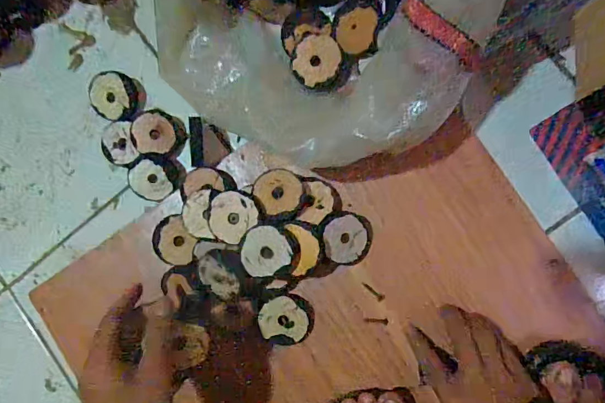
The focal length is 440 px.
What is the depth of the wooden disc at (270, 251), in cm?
39.6
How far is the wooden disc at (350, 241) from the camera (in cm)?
42.2
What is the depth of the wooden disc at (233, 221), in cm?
41.1
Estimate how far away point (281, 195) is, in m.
0.419
